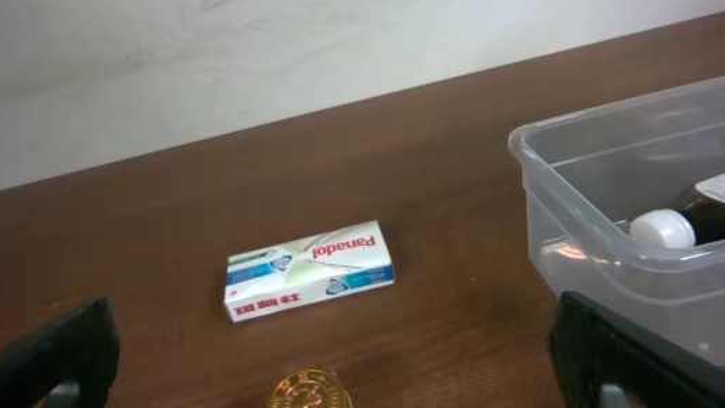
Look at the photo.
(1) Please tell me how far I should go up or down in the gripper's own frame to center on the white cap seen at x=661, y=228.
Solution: down by 9.0 cm
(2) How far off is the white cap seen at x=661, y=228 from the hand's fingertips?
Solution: approximately 27.5 cm
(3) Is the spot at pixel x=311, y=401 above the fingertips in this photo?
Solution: no
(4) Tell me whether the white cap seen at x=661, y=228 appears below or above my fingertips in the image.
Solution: above
